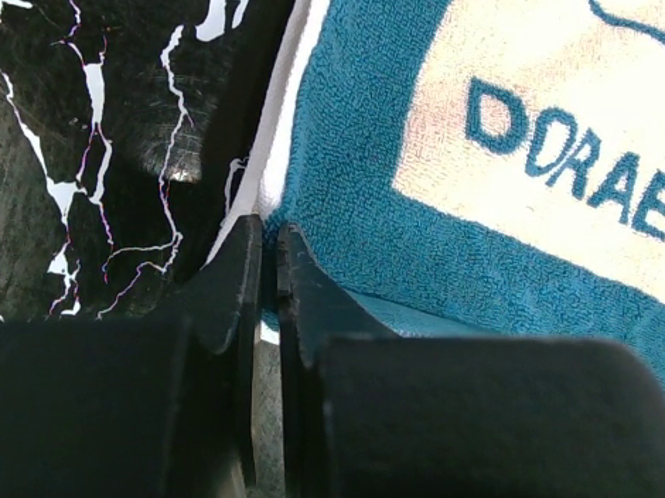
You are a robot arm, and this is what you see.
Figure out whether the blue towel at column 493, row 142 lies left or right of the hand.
right
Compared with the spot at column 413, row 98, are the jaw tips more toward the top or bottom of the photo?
bottom
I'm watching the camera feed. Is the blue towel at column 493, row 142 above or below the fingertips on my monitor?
above
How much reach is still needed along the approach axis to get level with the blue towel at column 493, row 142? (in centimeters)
about 5.7 centimeters
